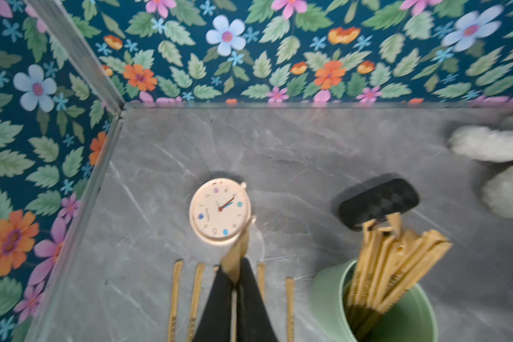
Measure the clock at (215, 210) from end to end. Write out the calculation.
True size ≈ 12.5 cm
Edges: (190, 205), (250, 217)
Size in the image = √((250 − 190)² + (217 − 205)²) = 61 px
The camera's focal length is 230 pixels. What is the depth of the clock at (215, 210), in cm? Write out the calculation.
Distance = focal length × true size / size in the image = 230 × 12.5 / 61 = 47.1 cm
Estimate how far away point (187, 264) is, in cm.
43.8
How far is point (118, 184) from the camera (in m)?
0.535
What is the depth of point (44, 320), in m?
0.416
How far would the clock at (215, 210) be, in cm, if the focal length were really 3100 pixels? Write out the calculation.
Distance = focal length × true size / size in the image = 3100 × 12.5 / 61 = 635.2 cm
